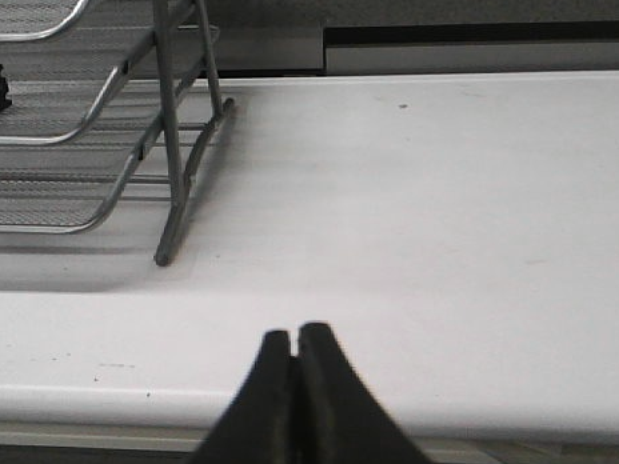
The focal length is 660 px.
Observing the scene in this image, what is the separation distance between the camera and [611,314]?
38.6 centimetres

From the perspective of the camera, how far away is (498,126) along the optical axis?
604 mm

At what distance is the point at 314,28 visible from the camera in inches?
27.58

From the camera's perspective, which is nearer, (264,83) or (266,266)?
(266,266)

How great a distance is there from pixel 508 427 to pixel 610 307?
111mm

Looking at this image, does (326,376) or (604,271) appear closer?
(326,376)

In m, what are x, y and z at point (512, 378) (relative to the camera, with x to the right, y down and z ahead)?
(0.105, 0.075, 0.348)

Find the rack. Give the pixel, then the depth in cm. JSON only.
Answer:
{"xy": [28, 14], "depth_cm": 38.5}

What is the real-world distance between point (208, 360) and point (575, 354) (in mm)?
198

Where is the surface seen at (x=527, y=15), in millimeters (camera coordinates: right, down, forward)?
(223, -222, 674)

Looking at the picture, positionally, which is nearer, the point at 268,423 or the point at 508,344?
the point at 268,423

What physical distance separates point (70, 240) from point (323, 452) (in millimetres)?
429

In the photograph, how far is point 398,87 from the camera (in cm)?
69.2

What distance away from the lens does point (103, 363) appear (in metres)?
0.37

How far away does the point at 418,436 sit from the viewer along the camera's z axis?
33.6cm

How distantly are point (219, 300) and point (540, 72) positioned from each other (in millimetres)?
478

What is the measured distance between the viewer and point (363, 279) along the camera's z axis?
1.380 ft

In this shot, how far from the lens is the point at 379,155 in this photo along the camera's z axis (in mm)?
566
